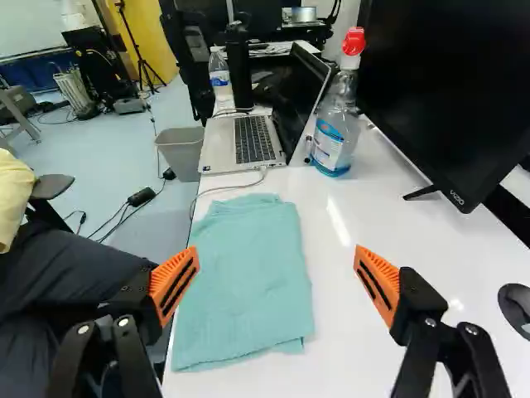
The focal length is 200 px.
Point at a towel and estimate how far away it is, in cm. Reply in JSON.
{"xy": [244, 285], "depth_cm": 29.5}
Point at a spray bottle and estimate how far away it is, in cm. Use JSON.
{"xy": [334, 124], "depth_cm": 40.1}
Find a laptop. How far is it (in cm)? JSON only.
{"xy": [241, 144], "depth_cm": 56.5}
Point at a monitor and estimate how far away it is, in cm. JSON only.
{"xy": [464, 91], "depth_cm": 30.8}
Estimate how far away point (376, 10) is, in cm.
48.1
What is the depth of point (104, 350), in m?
0.10
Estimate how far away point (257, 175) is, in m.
0.49
